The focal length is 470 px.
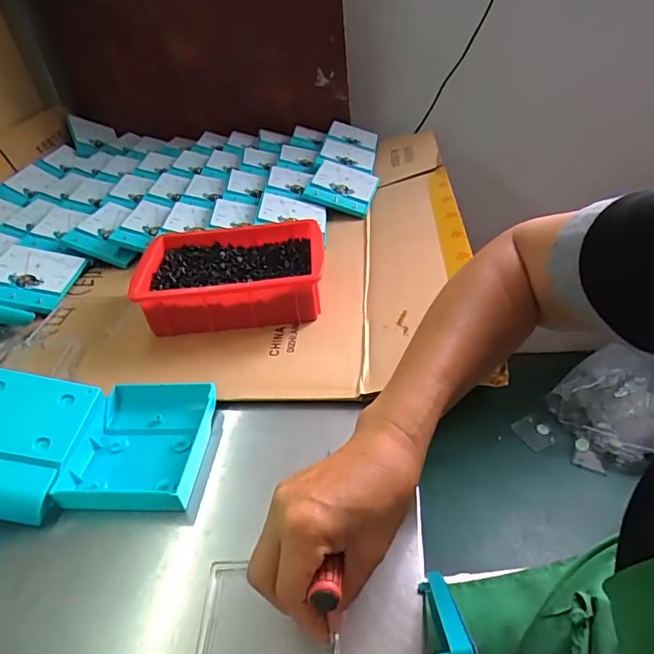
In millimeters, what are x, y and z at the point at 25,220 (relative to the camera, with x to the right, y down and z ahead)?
(-439, -155, 690)

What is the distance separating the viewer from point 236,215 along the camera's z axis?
66.7 cm

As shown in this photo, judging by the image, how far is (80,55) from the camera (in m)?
0.895

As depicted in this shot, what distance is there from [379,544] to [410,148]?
0.770 metres

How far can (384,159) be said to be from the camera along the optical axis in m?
0.860

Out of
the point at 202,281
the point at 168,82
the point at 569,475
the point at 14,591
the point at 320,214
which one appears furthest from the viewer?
the point at 569,475

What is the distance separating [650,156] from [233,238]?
4.195 ft

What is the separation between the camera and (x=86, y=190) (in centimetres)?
78.8

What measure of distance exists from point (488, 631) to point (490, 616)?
0.56 inches

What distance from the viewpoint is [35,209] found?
71.0 centimetres

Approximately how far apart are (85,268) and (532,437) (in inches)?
45.80

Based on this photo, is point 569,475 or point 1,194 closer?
point 1,194

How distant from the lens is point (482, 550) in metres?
1.043

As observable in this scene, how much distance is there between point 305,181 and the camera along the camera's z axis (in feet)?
2.466

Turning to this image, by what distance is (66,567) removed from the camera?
33.7 cm

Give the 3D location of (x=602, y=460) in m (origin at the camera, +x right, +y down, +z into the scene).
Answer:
(0.700, 0.340, 1.203)

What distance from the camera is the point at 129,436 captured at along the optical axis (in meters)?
0.418

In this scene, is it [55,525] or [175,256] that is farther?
[175,256]

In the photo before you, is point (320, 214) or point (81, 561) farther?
point (320, 214)

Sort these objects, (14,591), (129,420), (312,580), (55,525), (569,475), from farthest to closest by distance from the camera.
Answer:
(569,475) → (129,420) → (55,525) → (14,591) → (312,580)

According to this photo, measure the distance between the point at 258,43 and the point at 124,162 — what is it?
44.2 centimetres

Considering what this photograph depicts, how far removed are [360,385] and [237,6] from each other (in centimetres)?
89.7

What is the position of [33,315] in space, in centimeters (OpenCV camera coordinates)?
(-33.4, -1.3, 53.9)
